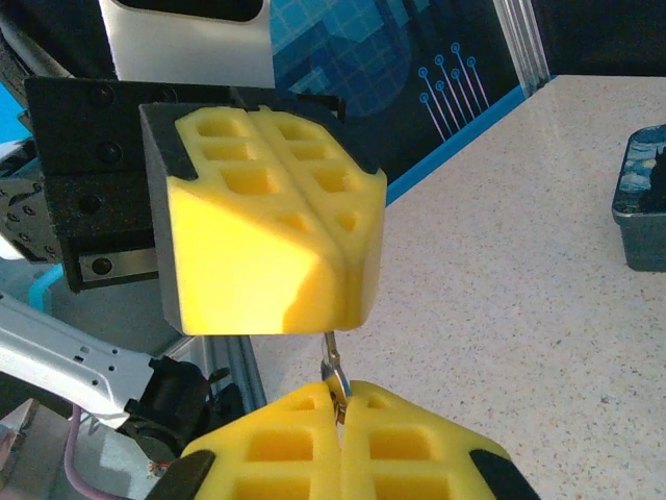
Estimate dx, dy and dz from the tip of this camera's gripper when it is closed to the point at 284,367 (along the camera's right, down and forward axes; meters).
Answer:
(-0.069, 0.119, 0.461)

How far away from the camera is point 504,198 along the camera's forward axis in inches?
22.10

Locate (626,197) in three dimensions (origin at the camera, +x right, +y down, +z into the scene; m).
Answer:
(0.257, -0.050, 0.354)

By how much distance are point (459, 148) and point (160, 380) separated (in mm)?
617

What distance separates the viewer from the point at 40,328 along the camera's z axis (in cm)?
36.7

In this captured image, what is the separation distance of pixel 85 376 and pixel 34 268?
37.5 cm

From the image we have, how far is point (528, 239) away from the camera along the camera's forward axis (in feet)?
1.59

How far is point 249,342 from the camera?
642 mm

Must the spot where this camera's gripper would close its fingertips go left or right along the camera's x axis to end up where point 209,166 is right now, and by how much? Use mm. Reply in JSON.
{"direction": "left", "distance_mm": 26}

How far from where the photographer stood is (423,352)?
44.8cm

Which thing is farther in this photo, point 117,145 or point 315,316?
point 117,145

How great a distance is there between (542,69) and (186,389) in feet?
2.65

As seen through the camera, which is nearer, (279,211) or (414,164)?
(279,211)

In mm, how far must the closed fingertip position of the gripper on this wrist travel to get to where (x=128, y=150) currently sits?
91

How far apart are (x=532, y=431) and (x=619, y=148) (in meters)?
0.39

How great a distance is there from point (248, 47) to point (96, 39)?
0.08 meters

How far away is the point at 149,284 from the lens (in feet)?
2.30

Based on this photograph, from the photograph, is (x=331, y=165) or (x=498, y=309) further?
(x=498, y=309)

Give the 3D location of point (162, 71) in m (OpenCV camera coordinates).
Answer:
(-0.051, -0.054, 0.120)

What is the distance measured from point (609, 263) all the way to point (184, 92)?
43.3cm

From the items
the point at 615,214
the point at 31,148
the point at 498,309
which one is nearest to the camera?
the point at 31,148

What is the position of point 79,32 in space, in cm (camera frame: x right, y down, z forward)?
(-9.9, -8.5, 15.6)

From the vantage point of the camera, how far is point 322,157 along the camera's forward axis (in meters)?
0.10

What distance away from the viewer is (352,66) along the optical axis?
68.2 centimetres

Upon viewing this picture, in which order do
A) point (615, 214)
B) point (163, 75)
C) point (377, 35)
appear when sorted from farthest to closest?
point (377, 35), point (615, 214), point (163, 75)

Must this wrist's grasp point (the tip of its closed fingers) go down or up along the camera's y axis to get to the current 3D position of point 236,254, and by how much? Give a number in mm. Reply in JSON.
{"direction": "up", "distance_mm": 35}

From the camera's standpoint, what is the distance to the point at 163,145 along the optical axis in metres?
0.08
